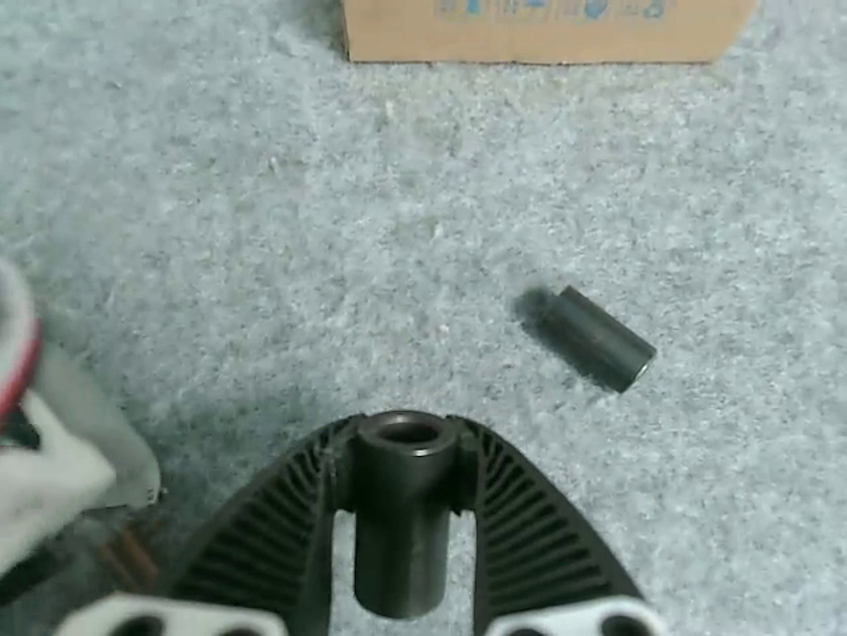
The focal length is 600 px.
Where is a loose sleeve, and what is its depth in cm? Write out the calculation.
Location: (604, 339)
Edges: (546, 305), (640, 376)
Size in the image = sqrt((640 - 546)^2 + (376 - 305)^2) = 118 px
Physical size ≈ 3.5 cm
Depth = focal length * physical size / size in the image = 600 * 3.5 / 118 = 17.8 cm
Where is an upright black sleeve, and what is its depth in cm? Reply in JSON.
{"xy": [401, 543], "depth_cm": 11.4}
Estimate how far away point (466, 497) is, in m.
0.114
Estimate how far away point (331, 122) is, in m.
0.221
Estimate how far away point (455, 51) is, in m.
0.231
